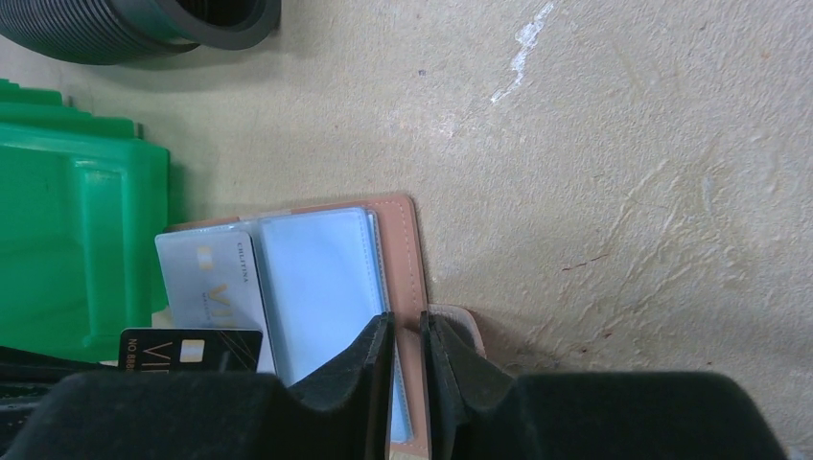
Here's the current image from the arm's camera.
Distance of the black VIP card near (x=190, y=350) from the gripper fingertips?
A. 2.3 cm B. 3.8 cm C. 10.1 cm D. 6.2 cm
C

Would a move to the left bring the gripper in line with the holder near (x=77, y=240)?
A. No B. Yes
B

What is the depth value of the holder near (x=77, y=240)?
A. 43.5 cm B. 21.4 cm C. 88.4 cm
B

